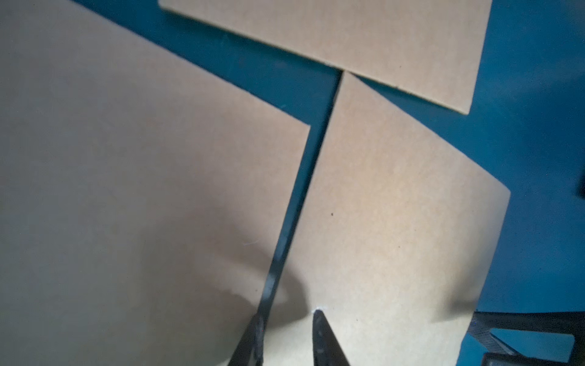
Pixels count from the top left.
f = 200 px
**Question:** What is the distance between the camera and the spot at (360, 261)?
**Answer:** I'd say 0.106 m.

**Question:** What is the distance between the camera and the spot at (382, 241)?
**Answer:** I'd say 0.110 m.

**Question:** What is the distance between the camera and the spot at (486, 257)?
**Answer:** I'd say 0.151 m.

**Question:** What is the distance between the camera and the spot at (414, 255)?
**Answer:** I'd say 0.121 m.

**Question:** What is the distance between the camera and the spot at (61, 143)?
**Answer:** I'd say 0.059 m.

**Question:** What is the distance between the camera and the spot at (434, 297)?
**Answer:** I'd say 0.134 m.

